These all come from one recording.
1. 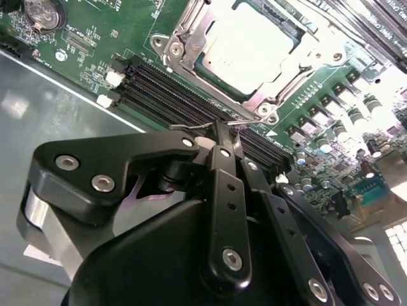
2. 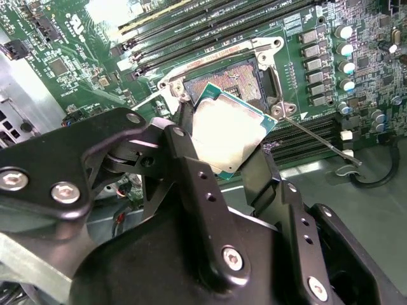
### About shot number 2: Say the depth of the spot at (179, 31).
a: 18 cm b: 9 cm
a

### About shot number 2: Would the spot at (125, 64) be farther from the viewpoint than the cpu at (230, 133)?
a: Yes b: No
a

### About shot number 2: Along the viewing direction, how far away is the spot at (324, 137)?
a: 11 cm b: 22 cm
b

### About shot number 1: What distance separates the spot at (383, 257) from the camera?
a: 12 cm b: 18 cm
b

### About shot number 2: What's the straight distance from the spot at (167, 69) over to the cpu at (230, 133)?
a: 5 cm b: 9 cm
b

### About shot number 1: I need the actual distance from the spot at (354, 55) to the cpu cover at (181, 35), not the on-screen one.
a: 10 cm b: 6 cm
a

